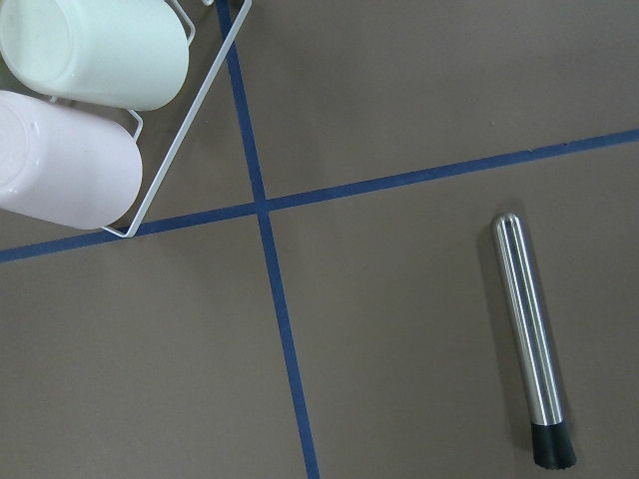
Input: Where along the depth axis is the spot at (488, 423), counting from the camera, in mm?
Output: Roughly 396 millimeters
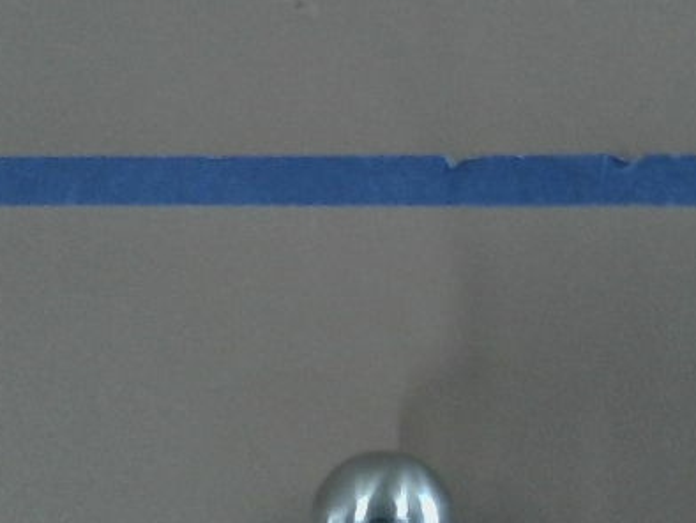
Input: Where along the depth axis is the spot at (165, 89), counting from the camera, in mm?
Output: Roughly 162 millimeters
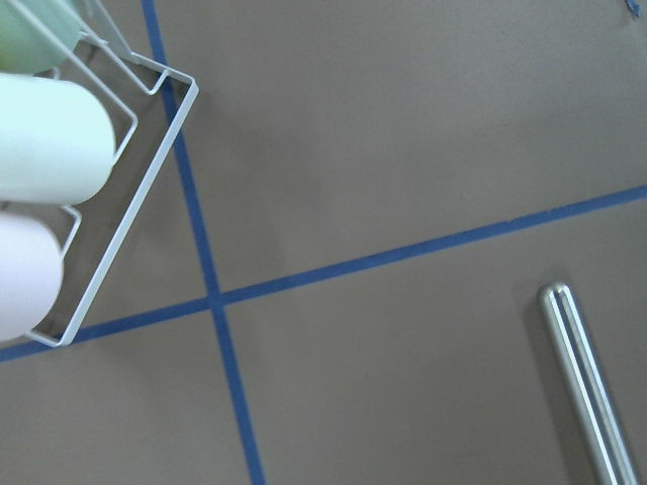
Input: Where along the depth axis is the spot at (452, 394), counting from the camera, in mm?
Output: Roughly 342 millimeters
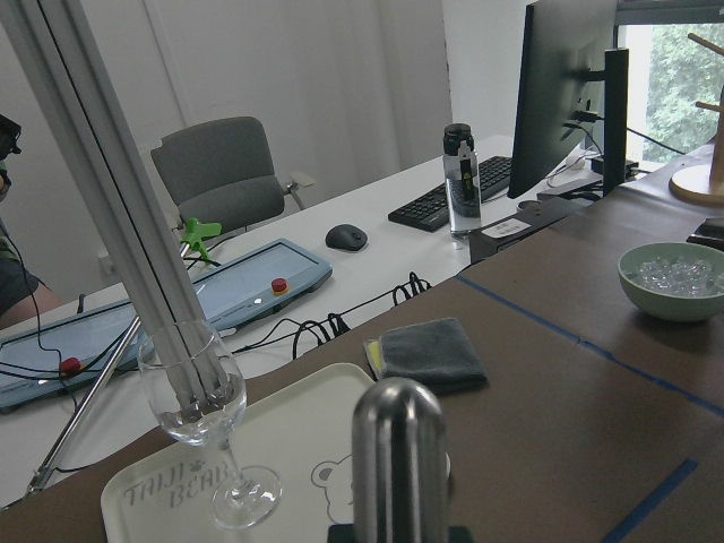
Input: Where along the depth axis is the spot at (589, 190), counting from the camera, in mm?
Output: Roughly 1132 millimeters
